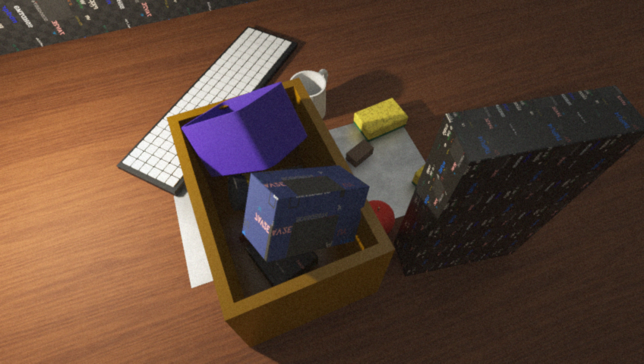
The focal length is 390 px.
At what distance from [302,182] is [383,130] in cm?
34.0

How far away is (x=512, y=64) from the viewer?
853 mm

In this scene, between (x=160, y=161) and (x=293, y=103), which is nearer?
(x=293, y=103)

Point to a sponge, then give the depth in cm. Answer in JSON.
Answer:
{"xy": [380, 119], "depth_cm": 73.3}

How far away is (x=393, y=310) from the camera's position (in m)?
0.578

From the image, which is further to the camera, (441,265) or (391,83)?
(391,83)

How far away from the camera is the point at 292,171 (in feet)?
1.499

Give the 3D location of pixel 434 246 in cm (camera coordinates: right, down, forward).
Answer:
(14.7, 8.5, 51.2)

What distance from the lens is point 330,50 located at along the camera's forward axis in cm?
87.6

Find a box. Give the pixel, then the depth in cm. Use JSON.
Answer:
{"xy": [510, 174], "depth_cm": 37.6}

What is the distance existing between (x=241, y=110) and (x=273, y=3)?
25.39 inches

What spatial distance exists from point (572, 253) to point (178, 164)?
2.204 ft

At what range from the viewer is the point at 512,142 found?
1.148ft

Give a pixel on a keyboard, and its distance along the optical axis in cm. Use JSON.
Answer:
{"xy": [215, 84], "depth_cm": 79.7}

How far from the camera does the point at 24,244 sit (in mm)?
632

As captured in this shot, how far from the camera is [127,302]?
0.583 m

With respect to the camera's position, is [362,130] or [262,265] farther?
[362,130]

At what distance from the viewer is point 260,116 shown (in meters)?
0.448

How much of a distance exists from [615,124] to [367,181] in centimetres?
38.7

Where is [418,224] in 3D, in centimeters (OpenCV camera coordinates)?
(12.3, 5.3, 49.7)
